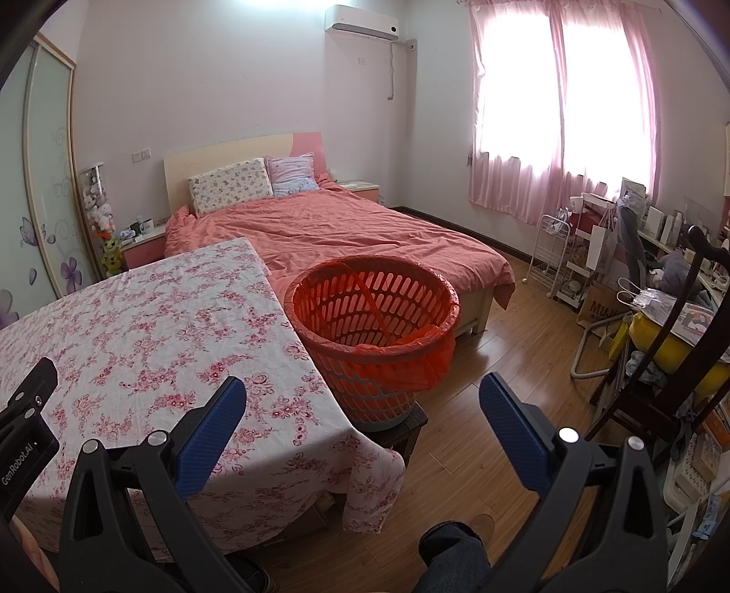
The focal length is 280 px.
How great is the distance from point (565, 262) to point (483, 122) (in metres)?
1.460

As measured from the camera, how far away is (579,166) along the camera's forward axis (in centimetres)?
147.4

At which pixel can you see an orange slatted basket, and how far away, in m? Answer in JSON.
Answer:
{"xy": [372, 319], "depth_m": 0.604}

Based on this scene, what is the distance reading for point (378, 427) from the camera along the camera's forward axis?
1.603 feet

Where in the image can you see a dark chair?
(690, 372)

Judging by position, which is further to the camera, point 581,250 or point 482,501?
point 581,250

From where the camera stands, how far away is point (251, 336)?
335mm

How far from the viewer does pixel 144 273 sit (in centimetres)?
49.7

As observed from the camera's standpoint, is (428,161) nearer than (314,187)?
No

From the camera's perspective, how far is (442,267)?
3.431ft

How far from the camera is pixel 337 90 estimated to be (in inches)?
87.91

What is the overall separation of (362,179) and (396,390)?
2.905m

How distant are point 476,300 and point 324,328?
0.958 m

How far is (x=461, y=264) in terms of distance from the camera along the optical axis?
1085mm

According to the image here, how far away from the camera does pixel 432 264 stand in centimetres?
106.2

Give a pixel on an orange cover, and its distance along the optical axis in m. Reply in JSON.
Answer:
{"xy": [346, 233], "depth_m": 1.397}

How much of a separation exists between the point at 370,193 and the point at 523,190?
141.2cm

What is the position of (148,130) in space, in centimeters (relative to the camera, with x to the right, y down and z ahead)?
(-174.2, -136.2, 146.8)

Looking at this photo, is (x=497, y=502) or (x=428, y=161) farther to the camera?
(x=428, y=161)

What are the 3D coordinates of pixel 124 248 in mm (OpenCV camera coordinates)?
(-1780, -370, 1507)
